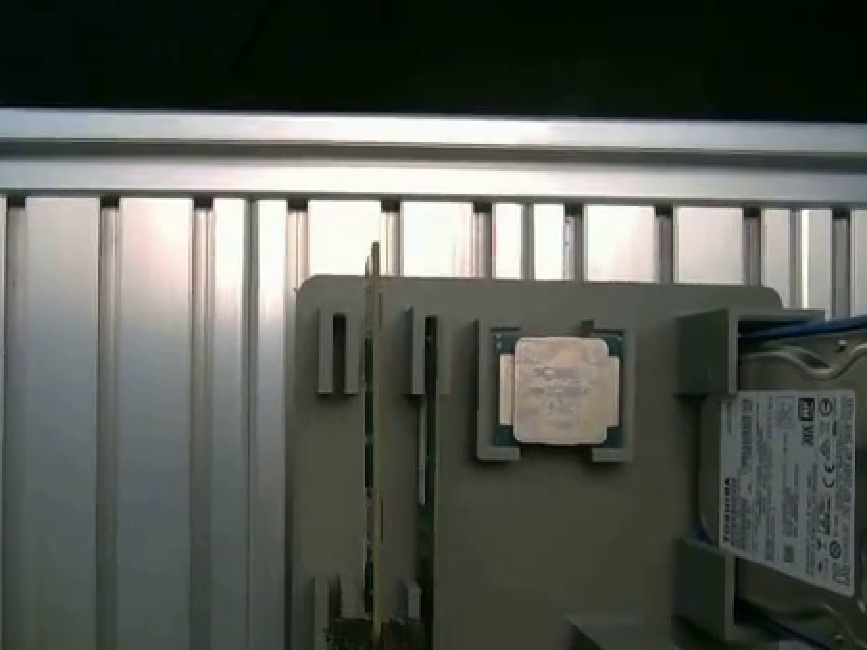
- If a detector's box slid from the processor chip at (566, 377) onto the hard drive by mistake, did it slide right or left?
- Right
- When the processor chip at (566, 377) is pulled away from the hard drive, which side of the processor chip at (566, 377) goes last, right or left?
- Right
